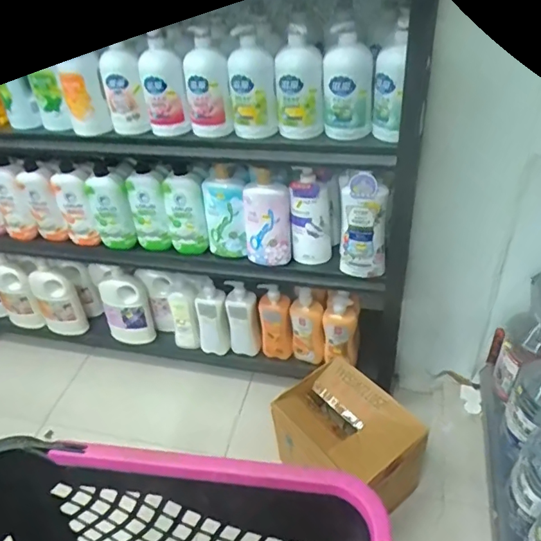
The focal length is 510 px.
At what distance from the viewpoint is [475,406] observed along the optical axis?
4.884 feet

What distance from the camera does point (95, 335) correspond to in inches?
65.98

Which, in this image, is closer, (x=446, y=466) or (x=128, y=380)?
(x=446, y=466)

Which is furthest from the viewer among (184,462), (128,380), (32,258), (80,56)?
(128,380)

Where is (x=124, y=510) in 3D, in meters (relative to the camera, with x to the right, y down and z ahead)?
(-0.209, 0.345, 0.731)

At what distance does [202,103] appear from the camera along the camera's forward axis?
1.046m

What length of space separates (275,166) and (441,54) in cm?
41.8

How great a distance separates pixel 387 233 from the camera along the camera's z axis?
1.150 metres

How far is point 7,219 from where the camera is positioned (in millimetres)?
1440

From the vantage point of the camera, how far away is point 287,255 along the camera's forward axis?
1267 mm

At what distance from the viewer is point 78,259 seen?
149.8cm

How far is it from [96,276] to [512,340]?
118.4cm

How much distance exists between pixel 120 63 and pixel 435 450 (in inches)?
50.59

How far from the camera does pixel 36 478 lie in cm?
70.1

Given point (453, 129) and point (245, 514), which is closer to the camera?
point (245, 514)

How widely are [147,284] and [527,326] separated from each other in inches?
40.84

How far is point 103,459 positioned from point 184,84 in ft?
2.476

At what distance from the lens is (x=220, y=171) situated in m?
1.263

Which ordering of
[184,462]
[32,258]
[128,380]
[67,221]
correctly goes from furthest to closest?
[128,380]
[32,258]
[67,221]
[184,462]

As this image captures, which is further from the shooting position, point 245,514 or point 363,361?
point 363,361

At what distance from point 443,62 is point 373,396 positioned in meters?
0.776

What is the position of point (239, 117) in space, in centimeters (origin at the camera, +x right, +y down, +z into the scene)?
(-6.4, -31.5, 104.5)

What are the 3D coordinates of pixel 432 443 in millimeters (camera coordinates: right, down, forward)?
(470, 499, 1473)
